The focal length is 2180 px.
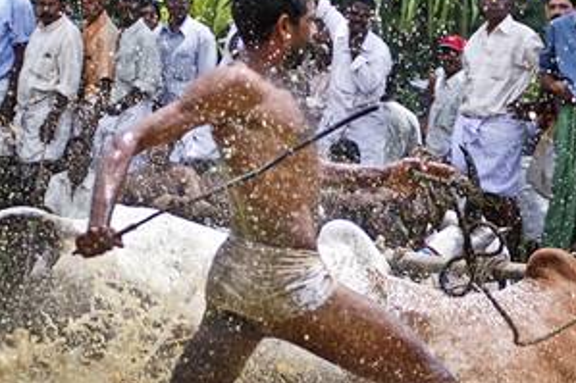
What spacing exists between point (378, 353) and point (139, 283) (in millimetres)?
1837

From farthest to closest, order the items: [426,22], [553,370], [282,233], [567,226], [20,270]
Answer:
[426,22], [567,226], [20,270], [553,370], [282,233]

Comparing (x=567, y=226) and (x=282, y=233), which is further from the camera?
(x=567, y=226)

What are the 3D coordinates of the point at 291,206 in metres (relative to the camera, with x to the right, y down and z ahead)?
(0.01, 0.04, 5.93)

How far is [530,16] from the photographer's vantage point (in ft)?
74.2

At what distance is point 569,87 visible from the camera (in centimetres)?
1161

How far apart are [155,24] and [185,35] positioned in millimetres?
246

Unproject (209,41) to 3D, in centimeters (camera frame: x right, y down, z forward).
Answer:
(-46, -87, 1270)

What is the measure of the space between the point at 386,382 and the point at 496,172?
20.2 feet

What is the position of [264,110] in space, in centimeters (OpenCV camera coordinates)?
(-6, -22, 590)

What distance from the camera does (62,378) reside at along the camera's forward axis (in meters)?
6.19

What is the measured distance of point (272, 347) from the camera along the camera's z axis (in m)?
6.95

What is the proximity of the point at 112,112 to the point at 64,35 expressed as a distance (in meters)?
0.52

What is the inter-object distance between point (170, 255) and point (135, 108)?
507 centimetres

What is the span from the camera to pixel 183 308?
24.3 feet

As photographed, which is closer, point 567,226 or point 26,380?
point 26,380

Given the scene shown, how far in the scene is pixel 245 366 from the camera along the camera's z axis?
6624 millimetres

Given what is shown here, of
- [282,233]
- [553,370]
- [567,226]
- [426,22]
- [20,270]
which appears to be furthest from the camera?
[426,22]

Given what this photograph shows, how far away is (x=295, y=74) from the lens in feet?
38.9

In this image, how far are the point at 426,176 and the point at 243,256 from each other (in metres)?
0.65

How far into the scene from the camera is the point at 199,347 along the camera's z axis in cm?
602

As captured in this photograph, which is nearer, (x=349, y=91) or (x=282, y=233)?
(x=282, y=233)

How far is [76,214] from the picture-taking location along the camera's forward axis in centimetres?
1241
